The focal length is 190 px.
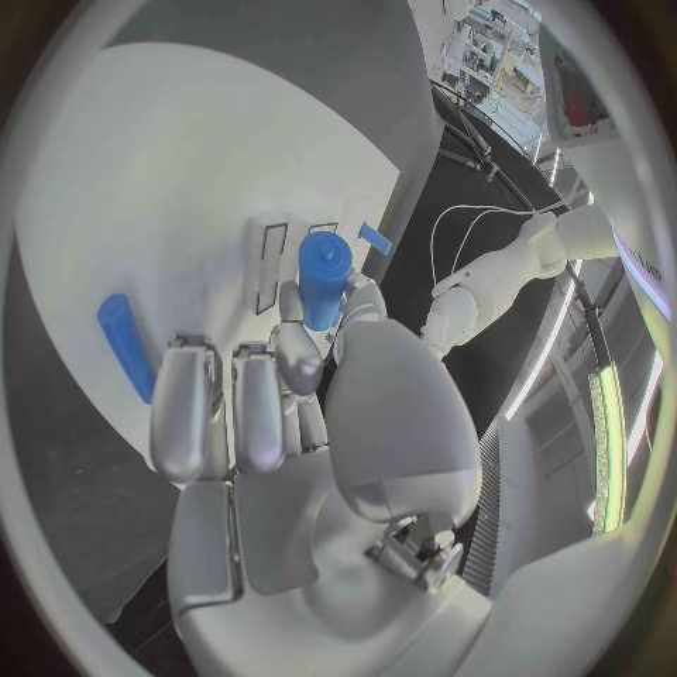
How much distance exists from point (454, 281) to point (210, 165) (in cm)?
39.9

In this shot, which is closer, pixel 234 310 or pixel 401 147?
pixel 234 310

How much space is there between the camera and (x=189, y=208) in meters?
0.063

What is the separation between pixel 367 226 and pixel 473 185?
58.3 cm

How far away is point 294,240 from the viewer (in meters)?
0.124

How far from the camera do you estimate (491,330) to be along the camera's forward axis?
74.0cm

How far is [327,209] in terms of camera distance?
158 millimetres

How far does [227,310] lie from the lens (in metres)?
0.119

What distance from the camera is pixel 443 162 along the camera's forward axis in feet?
1.608

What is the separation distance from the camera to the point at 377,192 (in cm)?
23.3

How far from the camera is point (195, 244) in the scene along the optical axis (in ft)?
0.246

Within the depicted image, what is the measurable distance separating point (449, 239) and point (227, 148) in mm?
738

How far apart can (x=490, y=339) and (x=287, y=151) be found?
41.32 inches

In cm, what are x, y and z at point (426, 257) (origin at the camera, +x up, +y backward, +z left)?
(24.8, -65.9, -36.3)

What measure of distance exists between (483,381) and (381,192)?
3.363 ft

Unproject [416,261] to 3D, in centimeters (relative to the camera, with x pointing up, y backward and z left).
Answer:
(23.8, -68.1, -33.0)

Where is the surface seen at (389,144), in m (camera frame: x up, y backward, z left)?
(0.197, -0.188, -0.073)

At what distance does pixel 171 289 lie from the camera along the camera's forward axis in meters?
0.074

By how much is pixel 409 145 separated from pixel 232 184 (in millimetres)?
313

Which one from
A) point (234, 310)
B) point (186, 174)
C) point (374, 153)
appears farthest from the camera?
point (374, 153)

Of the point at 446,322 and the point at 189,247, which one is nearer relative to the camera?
the point at 189,247

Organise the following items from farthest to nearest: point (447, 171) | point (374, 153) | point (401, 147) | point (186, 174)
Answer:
point (447, 171) > point (401, 147) > point (374, 153) > point (186, 174)
